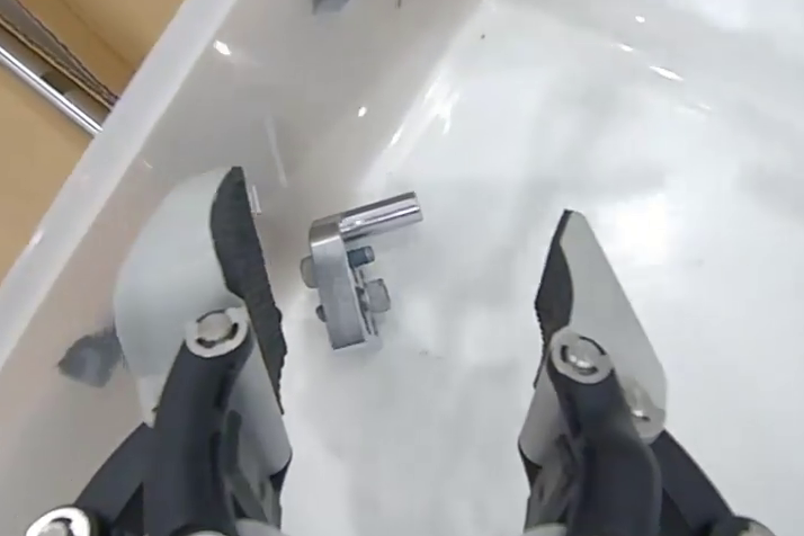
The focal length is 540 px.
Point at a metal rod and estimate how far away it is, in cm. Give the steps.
Position in the image: (382, 216)
Edges: (339, 230), (419, 205)
Apparent size = sqrt((419 - 339)**2 + (230 - 205)**2) = 84 px
True size ~ 2.5 cm
Depth = focal length * true size / apparent size = 540 * 2.5 / 84 = 16.1 cm
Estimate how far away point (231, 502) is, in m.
0.068
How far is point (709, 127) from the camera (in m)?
0.169
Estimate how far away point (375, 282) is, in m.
0.163
